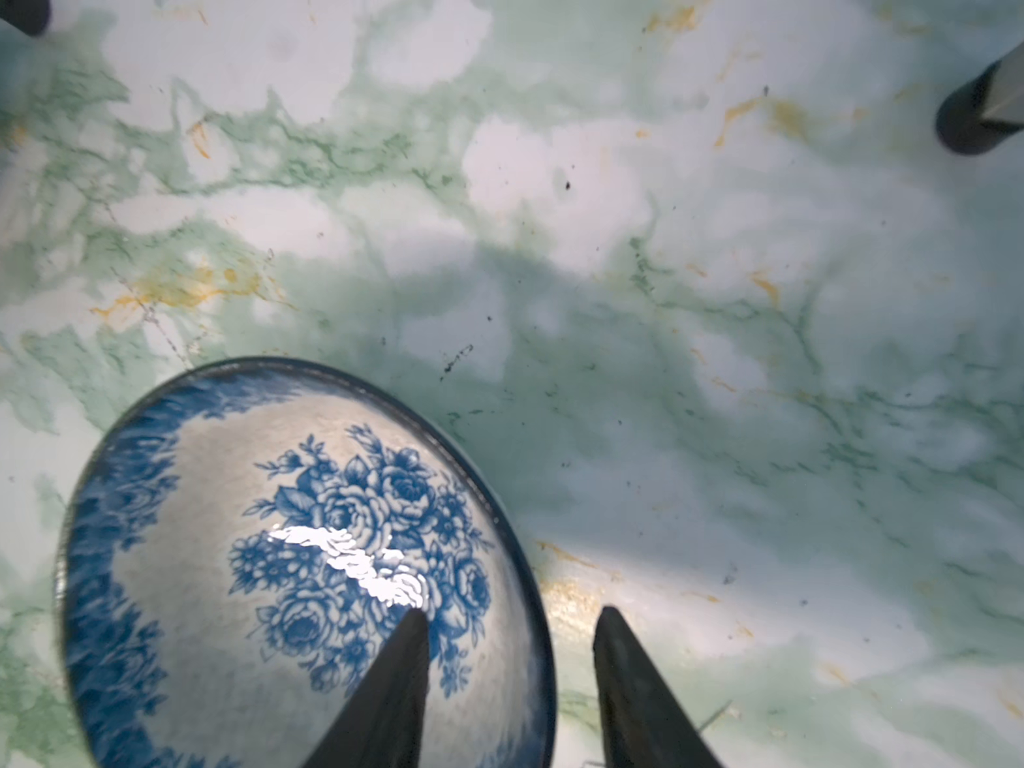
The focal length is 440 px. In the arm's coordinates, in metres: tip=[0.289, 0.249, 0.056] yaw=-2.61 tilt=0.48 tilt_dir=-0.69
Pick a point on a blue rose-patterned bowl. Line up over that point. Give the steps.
Blue rose-patterned bowl: pixel (280, 512)
Spot straight below the gripper: (526, 551)
Offset right in the image ≈ -0.073 m
Offset up in the image ≈ 0.013 m
Image right, in the arm's axes = (cos(yaw), sin(yaw)) = (cos(-2.61), sin(-2.61)) = (-0.862, -0.507)
Image up, in the arm's axes = (-sin(yaw), cos(yaw)) = (0.507, -0.862)
Move = offset right × image right + offset up × image up = -0.073 × (-0.862, -0.507) + 0.013 × (0.507, -0.862) = (0.070, 0.026) m
Goal = tip + move = (0.289, 0.249) + (0.070, 0.026) = (0.359, 0.275) m
Distance to move = √(0.070² + 0.026²) = 0.075 m
Lined up before the move (within 0.02 m)? 0.075 ≥ 0.02, so no
